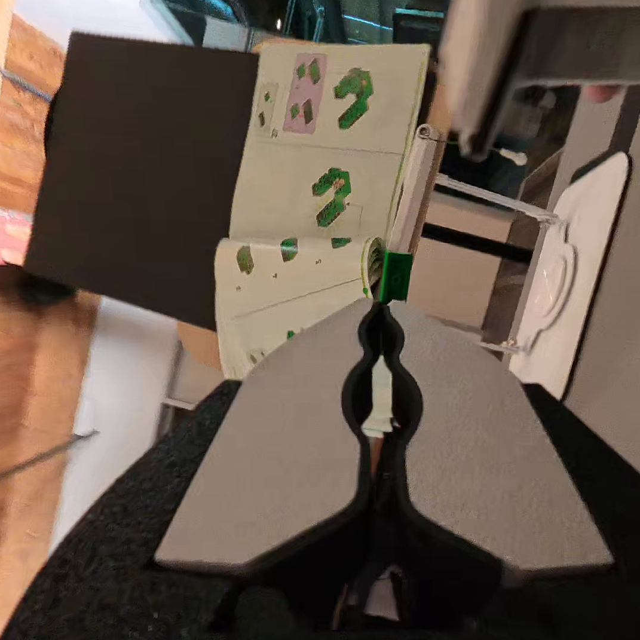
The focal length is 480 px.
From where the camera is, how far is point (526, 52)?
0.143m

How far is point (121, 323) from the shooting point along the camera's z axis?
4172 millimetres

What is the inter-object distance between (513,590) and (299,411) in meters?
0.046

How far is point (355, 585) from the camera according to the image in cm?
175.9

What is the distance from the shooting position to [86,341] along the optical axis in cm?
419.9

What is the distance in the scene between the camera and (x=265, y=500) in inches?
2.86

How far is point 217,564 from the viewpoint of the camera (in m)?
0.064

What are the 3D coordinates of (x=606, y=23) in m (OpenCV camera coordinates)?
(0.087, -0.089, 0.138)

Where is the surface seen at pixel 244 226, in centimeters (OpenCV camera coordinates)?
(-7.2, -9.3, 50.5)

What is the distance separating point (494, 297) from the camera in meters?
3.725

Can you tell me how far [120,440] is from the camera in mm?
4231

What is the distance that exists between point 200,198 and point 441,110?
26.0 cm

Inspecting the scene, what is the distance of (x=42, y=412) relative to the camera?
165.86 inches

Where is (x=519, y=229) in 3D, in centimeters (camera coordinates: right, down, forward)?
(149.6, -66.3, 342.3)
